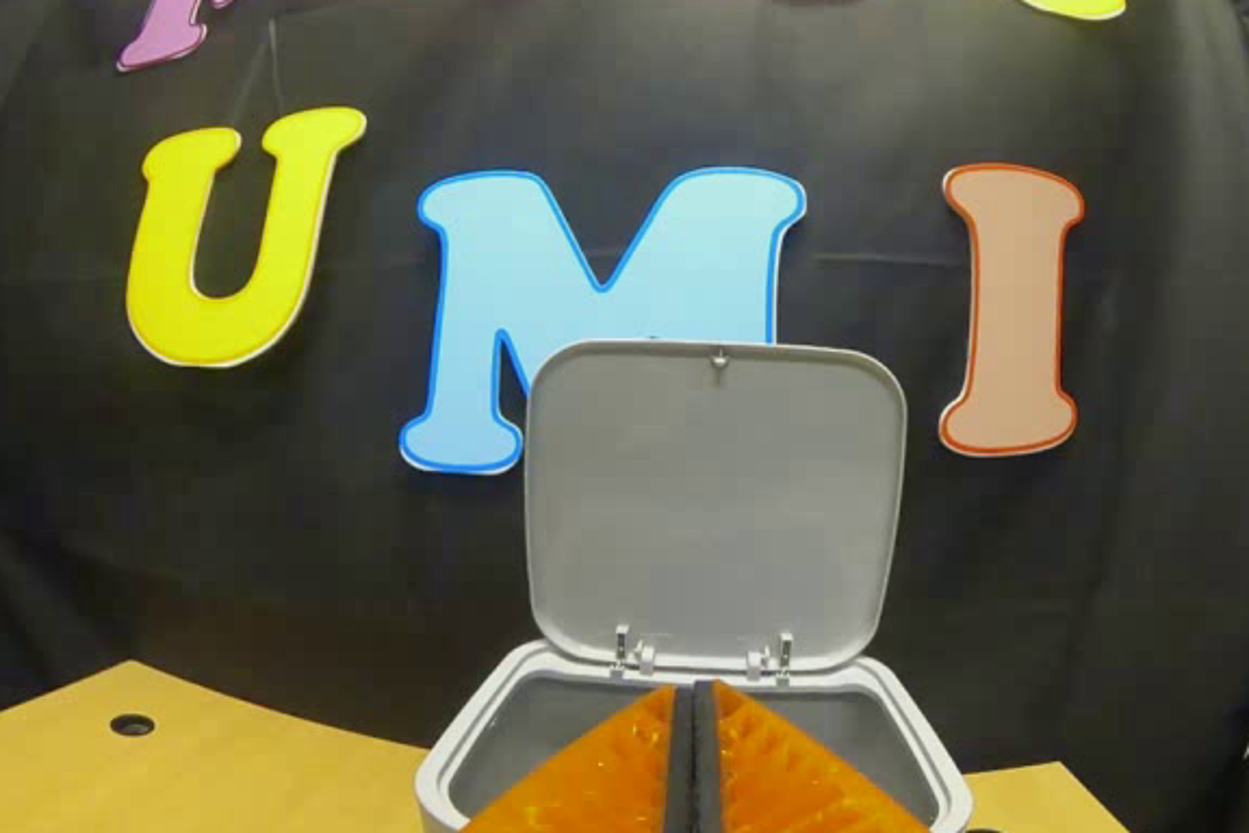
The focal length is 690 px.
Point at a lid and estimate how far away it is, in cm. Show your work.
Position in the image: (710, 452)
Opposite edges: (526, 500), (897, 514)
Size in the image = √((897 − 526)² + (514 − 500)²) = 371 px
Actual size ≈ 19.4 cm
Distance = focal length × actual size ÷ size in the image = 690 × 19.4 ÷ 371 = 36.1 cm
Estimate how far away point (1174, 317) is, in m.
0.588
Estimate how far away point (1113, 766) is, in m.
0.584
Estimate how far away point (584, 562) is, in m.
0.353
